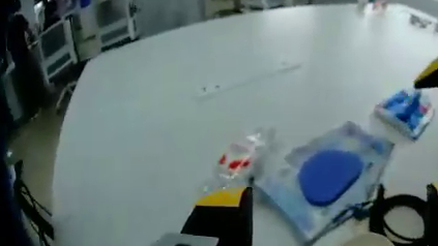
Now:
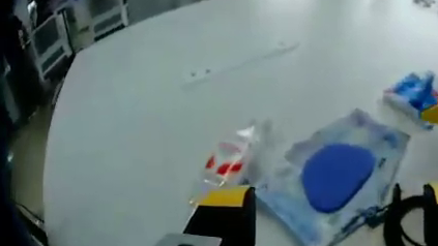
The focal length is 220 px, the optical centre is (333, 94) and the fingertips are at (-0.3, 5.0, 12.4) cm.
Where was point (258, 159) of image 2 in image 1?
[262, 160]
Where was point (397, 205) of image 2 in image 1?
[380, 202]
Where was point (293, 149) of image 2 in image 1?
[292, 153]
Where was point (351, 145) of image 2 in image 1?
[343, 151]
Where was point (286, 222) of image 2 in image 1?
[284, 211]
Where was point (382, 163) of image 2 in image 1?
[369, 167]
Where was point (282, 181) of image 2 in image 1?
[282, 179]
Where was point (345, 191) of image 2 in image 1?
[336, 189]
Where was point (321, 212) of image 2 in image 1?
[315, 205]
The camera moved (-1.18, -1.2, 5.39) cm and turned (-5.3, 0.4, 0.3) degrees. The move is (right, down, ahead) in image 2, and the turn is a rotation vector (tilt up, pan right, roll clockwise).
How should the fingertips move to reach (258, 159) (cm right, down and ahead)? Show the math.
In image 1: (262, 160)
Lens distortion: small
With the camera's turn undone = (262, 160) rotated by (5.3, -0.4, -0.3) degrees = (262, 139)
Disparity in y = 139 − 159 = -20 px
Pixels from centre = 139 − 94 = 45 px
Depth = (focal length × move down − pixels from centre × move ahead) / disparity = (220 × (-1.2) − 45 × 5.39) / (-20) = (-264 − 242.55) / (-20) = -506.55 / (-20) = 25.3 cm
Right of the camera ≈ -9.3 cm
Down from the camera ≈ 8.1 cm
From the fingertips = (right, down, depth) − fingertips = (-9.3, 8.1, 25.3) − (-0.3, 5.0, 12.4) = (-9.0, 3.1, 12.9) cm
Between the fingers? no
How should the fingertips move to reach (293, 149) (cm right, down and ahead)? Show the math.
In image 1: (292, 153)
Lens distortion: small
With the camera's turn undone = (292, 153) rotated by (5.3, -0.4, -0.3) degrees = (292, 132)
Disparity in y = 132 − 149 = -17 px
Pixels from centre = 132 − 94 = 38 px
Depth = (focal length × move down − pixels from centre × move ahead) / disparity = (220 × (-1.2) − 38 × 5.39) / (-17) = (-264 − 204.82) / (-17) = -468.82 / (-17) = 27.6 cm
Right of the camera ≈ -5.1 cm
Down from the camera ≈ 7.1 cm
From the fingertips = (right, down, depth) − fingertips = (-5.1, 7.1, 27.6) − (-0.3, 5.0, 12.4) = (-4.8, 2.1, 15.2) cm
Between the fingers? no
